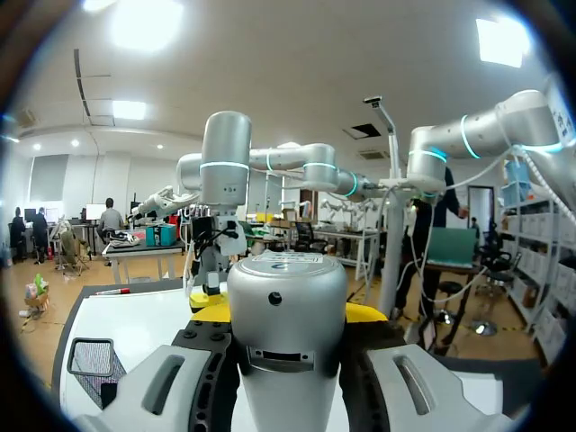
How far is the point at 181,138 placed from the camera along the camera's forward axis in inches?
121.99

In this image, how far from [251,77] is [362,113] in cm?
167.1

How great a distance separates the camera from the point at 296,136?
3543 mm

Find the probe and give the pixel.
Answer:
(287,333)

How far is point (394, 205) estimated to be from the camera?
895mm

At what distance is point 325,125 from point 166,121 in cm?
288.6

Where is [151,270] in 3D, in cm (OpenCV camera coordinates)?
(-234.7, 78.9, 246.9)

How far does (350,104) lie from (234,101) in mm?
1647

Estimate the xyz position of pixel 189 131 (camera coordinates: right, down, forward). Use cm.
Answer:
(-208.0, -184.1, 311.7)

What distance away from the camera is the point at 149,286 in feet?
1.711

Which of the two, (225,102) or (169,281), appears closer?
(169,281)

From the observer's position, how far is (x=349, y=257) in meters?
3.746

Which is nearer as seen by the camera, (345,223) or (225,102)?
(225,102)

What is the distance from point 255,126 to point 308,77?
1.651 meters

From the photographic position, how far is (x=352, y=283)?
2.752 metres

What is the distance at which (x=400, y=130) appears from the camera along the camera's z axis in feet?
8.556

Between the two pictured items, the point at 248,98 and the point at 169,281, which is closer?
the point at 169,281

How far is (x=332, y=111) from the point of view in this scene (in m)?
2.455
